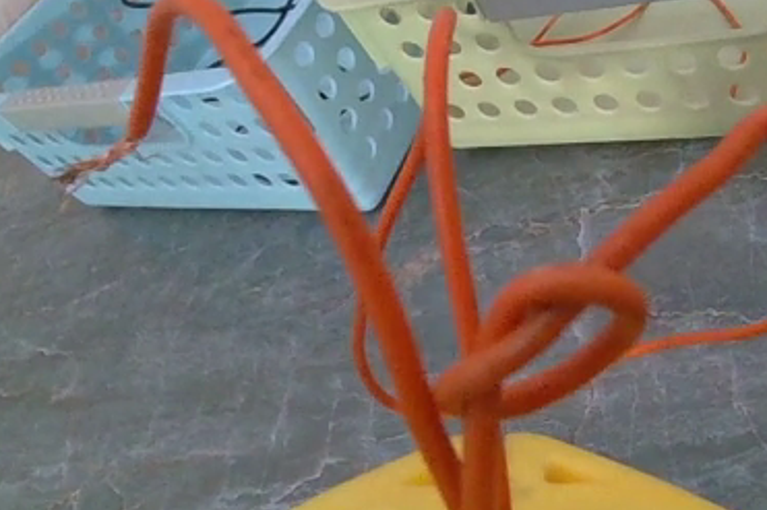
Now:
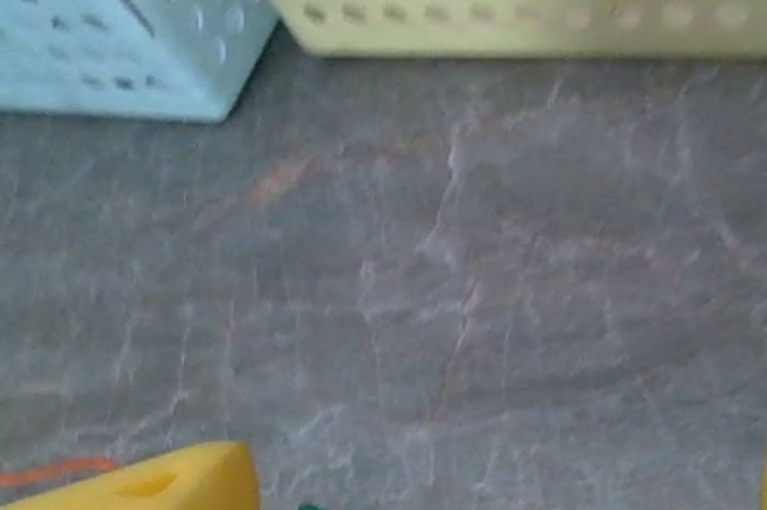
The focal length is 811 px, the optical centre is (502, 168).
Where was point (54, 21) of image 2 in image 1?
[232, 125]
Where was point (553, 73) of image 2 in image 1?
[676, 154]
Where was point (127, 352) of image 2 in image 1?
[282, 420]
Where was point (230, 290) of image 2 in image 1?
[375, 363]
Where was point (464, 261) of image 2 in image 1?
[592, 334]
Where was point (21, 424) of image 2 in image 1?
[190, 484]
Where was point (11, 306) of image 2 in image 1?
[186, 379]
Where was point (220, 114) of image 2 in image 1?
[370, 204]
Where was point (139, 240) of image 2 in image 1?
[297, 319]
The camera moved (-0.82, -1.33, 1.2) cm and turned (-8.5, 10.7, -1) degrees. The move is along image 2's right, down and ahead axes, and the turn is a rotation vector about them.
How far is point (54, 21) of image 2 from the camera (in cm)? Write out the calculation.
Match in image 1: (232, 125)
Lens distortion: small
Corrected for the turn = (232, 125) rotated by (8.5, -10.7, 1) degrees = (44, -14)
Shift in y = -14 - 21 = -35 px
Pixels from centre = -14 - 168 = -182 px
Depth = (focal length × move down - pixels from centre × move ahead) / shift = (811 × (-1.33) - (-182) × 1.2) / (-35) = (-1078.63 - (-218.4)) / (-35) = -860.23 / (-35) = 24.6 cm
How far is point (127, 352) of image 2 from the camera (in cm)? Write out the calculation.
Match in image 1: (282, 420)
Lens distortion: small
Corrected for the turn = (282, 420) rotated by (8.5, -10.7, 1) degrees = (116, 300)
Shift in y = 300 - 352 = -52 px
Pixels from centre = 300 - 168 = 132 px
Depth = (focal length × move down - pixels from centre × move ahead) / shift = (811 × (-1.33) - 132 × 1.2) / (-52) = (-1078.63 - 158.4) / (-52) = -1237.03 / (-52) = 23.8 cm
